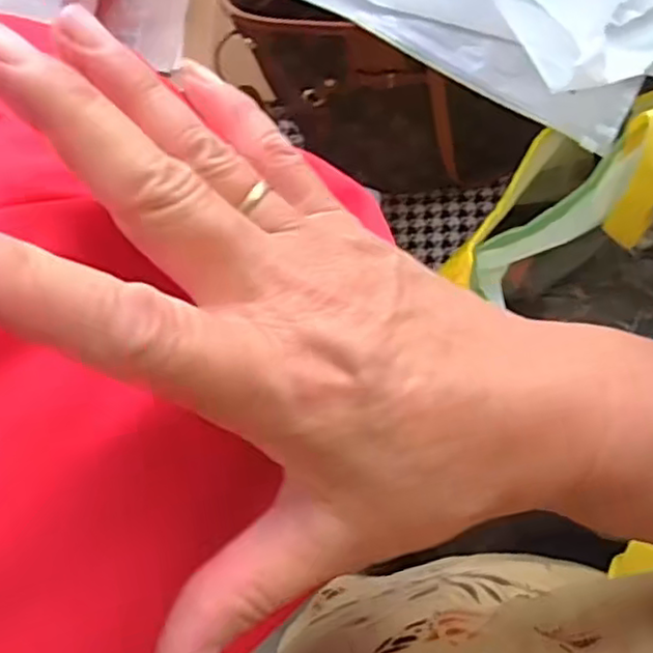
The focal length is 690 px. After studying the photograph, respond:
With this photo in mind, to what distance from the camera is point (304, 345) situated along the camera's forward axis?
161mm

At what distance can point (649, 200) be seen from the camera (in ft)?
1.37

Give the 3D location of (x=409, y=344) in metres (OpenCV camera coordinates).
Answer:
(0.022, 0.004, 0.170)

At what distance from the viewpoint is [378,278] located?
0.590ft

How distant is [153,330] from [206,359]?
0.040 feet

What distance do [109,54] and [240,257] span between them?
0.06 m

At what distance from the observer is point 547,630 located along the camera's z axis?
250 mm

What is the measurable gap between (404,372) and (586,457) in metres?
0.06

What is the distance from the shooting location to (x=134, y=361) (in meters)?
0.14

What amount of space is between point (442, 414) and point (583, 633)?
0.431 ft

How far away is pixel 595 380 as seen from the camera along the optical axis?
0.599ft

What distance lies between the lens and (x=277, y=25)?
1.699ft

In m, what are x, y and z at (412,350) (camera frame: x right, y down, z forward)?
(0.022, 0.006, 0.169)

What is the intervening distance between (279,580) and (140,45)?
0.62 meters

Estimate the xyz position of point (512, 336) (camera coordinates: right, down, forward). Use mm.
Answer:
(53, 3, 189)

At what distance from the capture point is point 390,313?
0.565 feet

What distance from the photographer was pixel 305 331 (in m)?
0.16
